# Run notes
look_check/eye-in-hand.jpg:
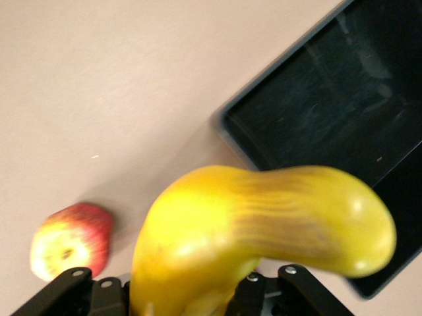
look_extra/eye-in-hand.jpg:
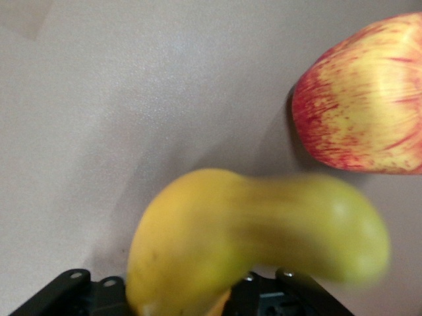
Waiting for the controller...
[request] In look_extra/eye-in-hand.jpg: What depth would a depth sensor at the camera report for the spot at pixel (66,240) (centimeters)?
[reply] About 13.8cm from the camera.
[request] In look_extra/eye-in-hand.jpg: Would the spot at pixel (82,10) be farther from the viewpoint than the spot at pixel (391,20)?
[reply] Yes
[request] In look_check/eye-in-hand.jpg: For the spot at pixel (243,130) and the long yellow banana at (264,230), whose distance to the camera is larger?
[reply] Looks like the spot at pixel (243,130).
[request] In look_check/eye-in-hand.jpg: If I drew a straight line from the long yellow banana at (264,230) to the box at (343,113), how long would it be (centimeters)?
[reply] That's roughly 27.5cm.
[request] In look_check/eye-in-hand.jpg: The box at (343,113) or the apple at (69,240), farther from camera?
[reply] The box is further away.
